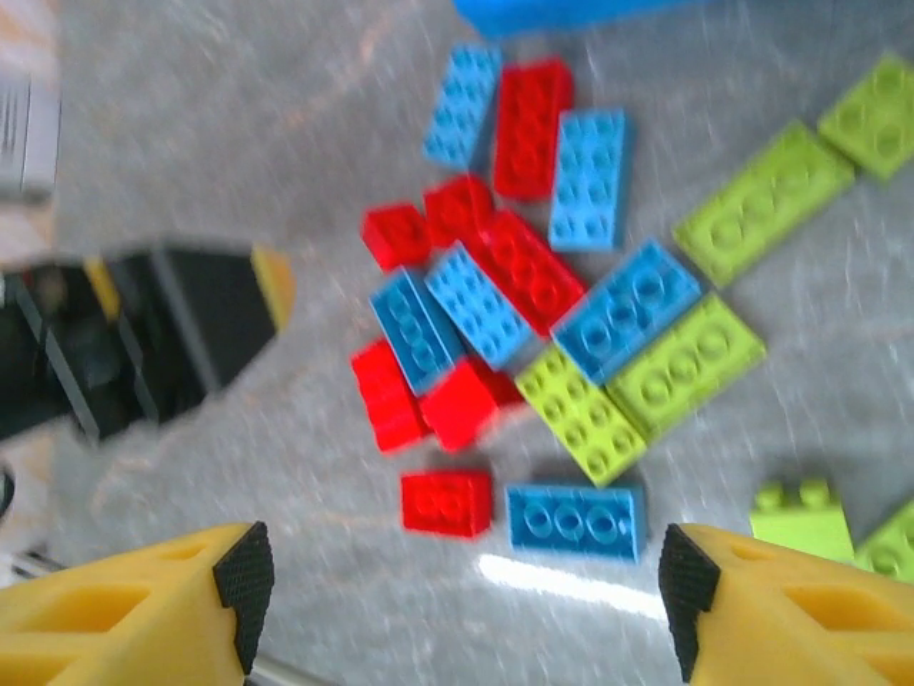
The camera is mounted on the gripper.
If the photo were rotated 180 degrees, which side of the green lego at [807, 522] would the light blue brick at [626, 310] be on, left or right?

Right.

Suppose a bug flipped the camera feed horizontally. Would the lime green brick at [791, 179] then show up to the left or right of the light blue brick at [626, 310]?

Left.

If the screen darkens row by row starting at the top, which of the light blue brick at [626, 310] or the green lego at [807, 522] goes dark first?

The light blue brick.

